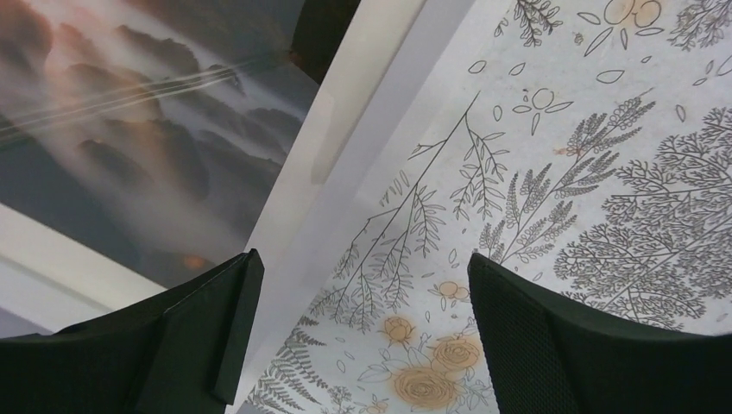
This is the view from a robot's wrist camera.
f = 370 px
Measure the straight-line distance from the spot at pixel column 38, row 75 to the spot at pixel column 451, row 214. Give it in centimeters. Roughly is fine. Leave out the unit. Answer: 21
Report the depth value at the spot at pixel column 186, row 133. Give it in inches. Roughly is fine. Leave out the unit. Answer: 7
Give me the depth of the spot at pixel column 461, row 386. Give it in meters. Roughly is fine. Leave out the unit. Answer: 0.24
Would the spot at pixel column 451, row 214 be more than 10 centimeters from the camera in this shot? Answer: yes
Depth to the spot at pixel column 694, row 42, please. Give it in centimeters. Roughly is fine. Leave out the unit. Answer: 13
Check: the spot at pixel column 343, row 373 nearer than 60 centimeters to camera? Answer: yes
